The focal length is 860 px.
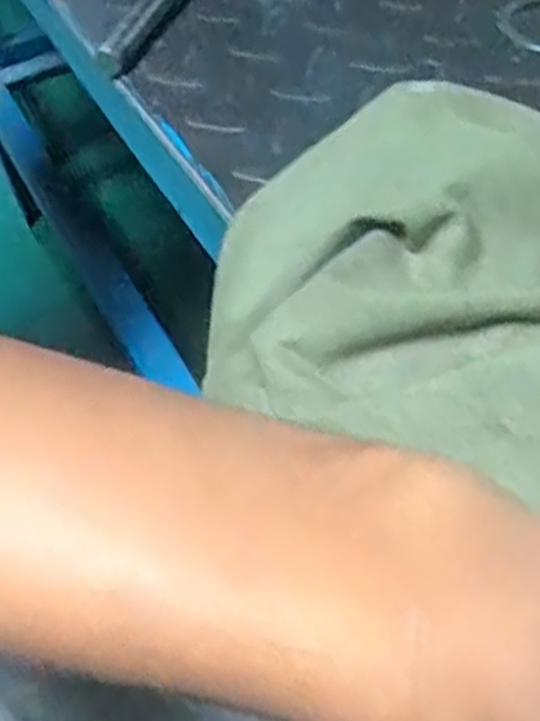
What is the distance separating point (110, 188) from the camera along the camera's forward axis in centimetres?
151.3

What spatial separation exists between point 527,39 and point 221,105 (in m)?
0.139

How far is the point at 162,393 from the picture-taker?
0.184 meters

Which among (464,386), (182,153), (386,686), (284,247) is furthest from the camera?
(182,153)

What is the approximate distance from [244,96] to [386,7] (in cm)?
9.4

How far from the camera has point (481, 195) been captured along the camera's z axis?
0.239 meters

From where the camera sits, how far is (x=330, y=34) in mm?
379

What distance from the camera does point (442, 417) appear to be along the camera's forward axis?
206 millimetres

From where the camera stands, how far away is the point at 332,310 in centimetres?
23.8

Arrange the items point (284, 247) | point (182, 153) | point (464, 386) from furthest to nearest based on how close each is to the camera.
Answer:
point (182, 153), point (284, 247), point (464, 386)

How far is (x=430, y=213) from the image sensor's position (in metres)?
0.239

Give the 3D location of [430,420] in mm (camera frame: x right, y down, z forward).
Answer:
(39, 14, 207)

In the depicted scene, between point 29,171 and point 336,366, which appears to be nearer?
point 336,366

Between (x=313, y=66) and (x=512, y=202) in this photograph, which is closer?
(x=512, y=202)

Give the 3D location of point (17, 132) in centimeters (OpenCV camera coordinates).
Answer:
(-39.5, -35.8, 135.4)

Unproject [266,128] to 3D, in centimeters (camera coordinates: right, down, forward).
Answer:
(-0.1, -9.1, 33.3)

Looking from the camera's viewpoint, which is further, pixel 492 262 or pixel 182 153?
pixel 182 153

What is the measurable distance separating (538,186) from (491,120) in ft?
0.107

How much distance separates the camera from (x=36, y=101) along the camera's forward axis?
130.6 cm

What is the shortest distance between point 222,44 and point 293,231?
15.3 cm

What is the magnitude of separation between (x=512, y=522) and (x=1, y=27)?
1278mm

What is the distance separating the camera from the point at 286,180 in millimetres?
281

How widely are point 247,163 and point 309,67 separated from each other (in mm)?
69
